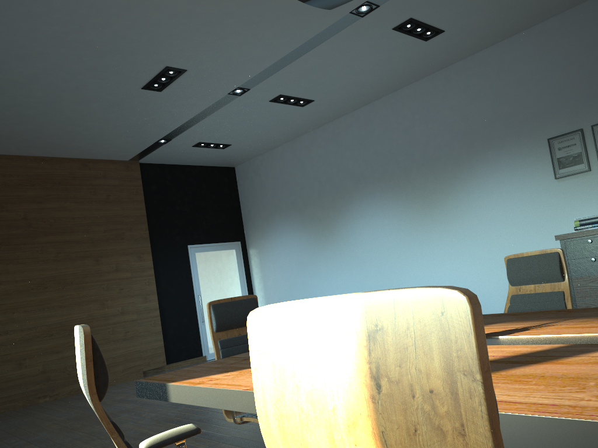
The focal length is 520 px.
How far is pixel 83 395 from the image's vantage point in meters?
7.66

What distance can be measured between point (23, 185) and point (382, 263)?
559cm

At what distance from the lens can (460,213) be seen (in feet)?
22.8

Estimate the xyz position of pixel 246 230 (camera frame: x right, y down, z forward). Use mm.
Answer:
(-1060, -361, 10495)

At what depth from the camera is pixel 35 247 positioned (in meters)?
7.81

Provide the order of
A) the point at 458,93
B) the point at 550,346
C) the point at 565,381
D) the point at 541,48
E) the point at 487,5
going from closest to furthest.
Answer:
the point at 565,381, the point at 550,346, the point at 487,5, the point at 541,48, the point at 458,93

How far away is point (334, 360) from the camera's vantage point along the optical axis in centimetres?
68

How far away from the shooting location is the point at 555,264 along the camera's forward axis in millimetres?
3125

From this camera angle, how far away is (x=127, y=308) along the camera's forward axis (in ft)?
28.2

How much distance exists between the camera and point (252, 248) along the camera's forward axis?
10.4 meters

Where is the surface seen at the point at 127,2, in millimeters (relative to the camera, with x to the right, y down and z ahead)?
(-1448, -2079, 4370)

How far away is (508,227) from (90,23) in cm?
515

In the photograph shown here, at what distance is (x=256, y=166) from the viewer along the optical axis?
10.1 metres

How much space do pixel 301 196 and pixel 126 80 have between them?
404cm

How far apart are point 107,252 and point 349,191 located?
161 inches

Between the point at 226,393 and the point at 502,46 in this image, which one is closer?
the point at 226,393

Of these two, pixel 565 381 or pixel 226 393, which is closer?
pixel 565 381

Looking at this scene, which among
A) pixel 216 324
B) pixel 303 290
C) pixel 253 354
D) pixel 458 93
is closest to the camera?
pixel 253 354

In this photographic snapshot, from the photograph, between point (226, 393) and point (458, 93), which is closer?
point (226, 393)

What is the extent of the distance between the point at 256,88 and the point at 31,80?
102 inches

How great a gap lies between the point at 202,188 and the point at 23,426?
211 inches

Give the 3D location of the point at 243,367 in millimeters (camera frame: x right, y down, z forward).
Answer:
(-259, 561, 2431)

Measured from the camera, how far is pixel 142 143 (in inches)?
323
